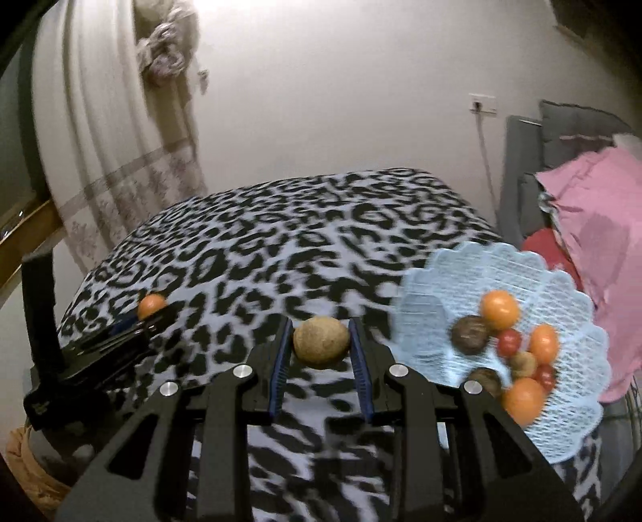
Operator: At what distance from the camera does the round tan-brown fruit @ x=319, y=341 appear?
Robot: 0.107m
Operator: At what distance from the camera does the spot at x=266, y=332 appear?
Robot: 0.240m
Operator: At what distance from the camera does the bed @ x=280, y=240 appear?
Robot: 0.356m
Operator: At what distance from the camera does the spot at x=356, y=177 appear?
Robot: 0.517m
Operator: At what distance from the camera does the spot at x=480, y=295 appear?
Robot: 0.214m
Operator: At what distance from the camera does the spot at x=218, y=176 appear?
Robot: 1.253m
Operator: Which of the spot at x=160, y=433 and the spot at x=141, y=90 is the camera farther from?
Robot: the spot at x=141, y=90
